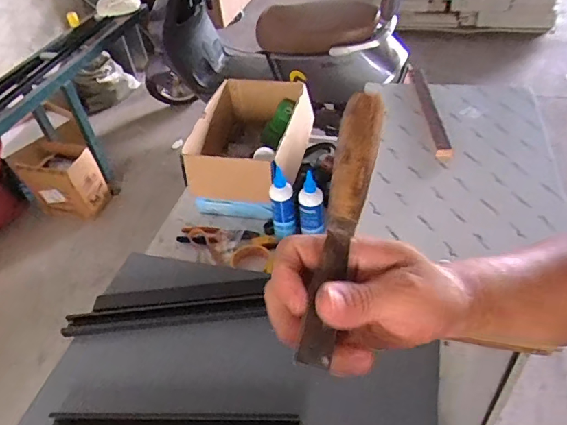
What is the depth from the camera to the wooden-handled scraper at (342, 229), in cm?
25.5
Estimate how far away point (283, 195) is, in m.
0.973
